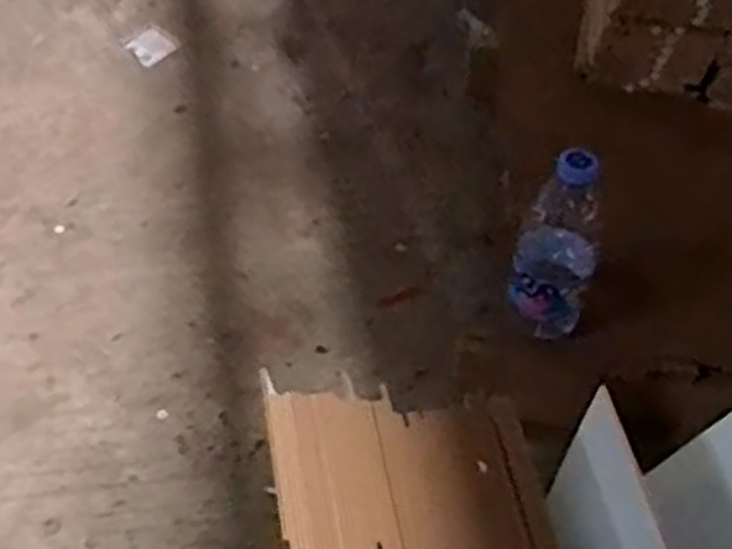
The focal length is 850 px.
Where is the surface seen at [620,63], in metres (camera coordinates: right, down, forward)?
(0.300, -0.249, 1.014)

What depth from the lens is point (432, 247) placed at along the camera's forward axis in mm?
1037

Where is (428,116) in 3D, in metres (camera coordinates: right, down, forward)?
(0.088, -0.223, 1.207)

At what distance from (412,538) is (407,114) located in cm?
82.3

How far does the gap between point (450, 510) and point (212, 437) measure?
0.436 m

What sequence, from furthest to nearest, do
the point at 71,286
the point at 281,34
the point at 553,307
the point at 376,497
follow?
1. the point at 281,34
2. the point at 71,286
3. the point at 553,307
4. the point at 376,497

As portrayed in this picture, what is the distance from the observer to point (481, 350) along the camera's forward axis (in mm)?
824

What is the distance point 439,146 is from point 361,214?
18.6 centimetres

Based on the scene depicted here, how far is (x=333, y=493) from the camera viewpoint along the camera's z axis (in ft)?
1.606

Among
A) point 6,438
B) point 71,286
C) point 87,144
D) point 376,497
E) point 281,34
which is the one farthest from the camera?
point 281,34

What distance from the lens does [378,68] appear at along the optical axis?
125.5 centimetres

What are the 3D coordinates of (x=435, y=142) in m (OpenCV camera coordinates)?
(0.096, -0.181, 1.175)

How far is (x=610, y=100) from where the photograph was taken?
3.602 feet

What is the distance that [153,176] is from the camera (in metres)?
1.095

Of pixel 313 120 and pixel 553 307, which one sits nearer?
pixel 553 307

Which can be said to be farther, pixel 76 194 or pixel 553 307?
pixel 76 194

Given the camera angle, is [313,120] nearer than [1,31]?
Yes

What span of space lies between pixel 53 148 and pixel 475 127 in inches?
22.33

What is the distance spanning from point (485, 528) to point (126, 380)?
535 millimetres

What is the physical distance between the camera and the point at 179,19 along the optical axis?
1.290 metres

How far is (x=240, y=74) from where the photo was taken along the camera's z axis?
1.191 metres

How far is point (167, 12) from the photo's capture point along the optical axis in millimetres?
1310

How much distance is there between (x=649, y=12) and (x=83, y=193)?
707 millimetres
